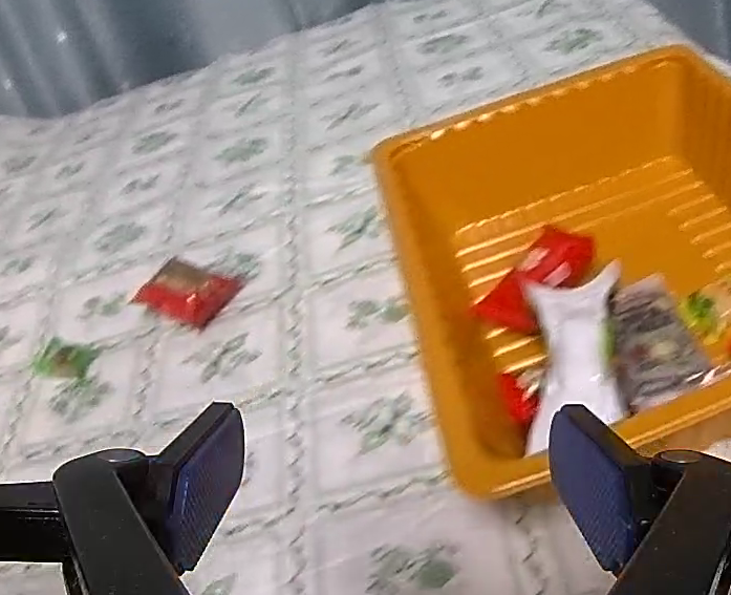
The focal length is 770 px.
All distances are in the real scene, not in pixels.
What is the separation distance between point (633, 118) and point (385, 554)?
0.307 m

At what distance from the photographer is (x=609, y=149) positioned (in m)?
0.473

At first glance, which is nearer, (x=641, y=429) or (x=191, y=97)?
(x=641, y=429)

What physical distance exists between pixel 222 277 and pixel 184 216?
0.124 m

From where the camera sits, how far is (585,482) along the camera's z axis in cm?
11.3

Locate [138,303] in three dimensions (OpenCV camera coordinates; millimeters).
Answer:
(-161, 6, 543)

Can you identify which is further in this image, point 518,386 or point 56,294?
point 56,294

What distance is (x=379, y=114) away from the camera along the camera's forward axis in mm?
643

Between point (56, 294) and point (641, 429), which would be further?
point (56, 294)

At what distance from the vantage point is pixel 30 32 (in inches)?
35.85

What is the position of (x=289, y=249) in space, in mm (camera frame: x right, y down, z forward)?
(-52, -33, 537)

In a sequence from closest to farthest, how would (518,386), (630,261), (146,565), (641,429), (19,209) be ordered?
(146,565) < (641,429) < (518,386) < (630,261) < (19,209)

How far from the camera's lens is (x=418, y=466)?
363mm

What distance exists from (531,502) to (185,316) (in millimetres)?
262

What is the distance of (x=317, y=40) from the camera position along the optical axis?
839mm

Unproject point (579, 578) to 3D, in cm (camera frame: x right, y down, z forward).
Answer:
(8.3, 11.3, 29.1)

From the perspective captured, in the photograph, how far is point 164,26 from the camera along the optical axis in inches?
37.71

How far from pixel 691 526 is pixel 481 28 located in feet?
2.310

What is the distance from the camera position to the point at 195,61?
3.128ft

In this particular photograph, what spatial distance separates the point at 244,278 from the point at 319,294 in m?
0.066

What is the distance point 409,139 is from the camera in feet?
1.547

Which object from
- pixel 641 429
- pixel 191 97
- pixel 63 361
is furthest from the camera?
pixel 191 97

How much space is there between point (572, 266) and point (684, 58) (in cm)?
16.6
